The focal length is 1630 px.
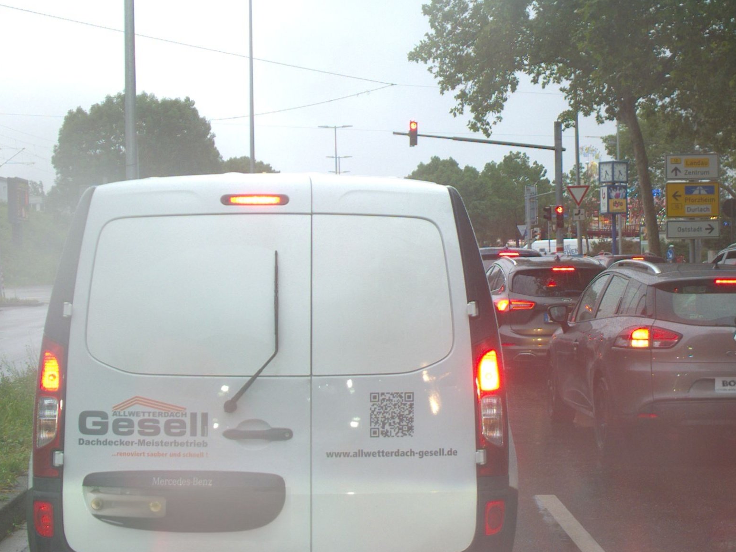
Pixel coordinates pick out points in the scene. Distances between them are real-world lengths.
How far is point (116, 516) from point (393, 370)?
41.7 inches

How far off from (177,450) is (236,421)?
0.22 metres

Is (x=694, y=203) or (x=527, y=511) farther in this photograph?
(x=694, y=203)

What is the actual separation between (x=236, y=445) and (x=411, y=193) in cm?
107

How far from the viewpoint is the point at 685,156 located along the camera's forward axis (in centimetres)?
4350

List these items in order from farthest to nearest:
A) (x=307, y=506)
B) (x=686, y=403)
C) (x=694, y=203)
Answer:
1. (x=694, y=203)
2. (x=686, y=403)
3. (x=307, y=506)

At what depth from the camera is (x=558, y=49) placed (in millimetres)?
45549

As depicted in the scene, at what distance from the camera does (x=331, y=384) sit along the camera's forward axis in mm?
5504

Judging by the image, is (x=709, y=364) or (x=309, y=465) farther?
(x=709, y=364)

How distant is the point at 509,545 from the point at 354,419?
675 mm

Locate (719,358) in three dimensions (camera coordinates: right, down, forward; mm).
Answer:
(2451, 574, 11368)

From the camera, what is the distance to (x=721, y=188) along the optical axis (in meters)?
43.5

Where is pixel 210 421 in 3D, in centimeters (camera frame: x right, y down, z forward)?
(-53, 49, 551)

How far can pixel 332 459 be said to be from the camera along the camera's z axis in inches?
214

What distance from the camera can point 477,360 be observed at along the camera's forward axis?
5501mm

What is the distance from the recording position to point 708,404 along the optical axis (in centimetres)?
1137

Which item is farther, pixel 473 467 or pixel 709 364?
pixel 709 364

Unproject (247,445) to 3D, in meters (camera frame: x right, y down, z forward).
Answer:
(-0.40, 0.57, 5.47)

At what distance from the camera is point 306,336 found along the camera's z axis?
5.50 metres

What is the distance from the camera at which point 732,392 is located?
11.3 meters

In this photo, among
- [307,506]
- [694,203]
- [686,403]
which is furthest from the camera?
[694,203]

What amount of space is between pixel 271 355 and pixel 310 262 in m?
0.34

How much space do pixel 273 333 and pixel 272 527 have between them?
2.11ft
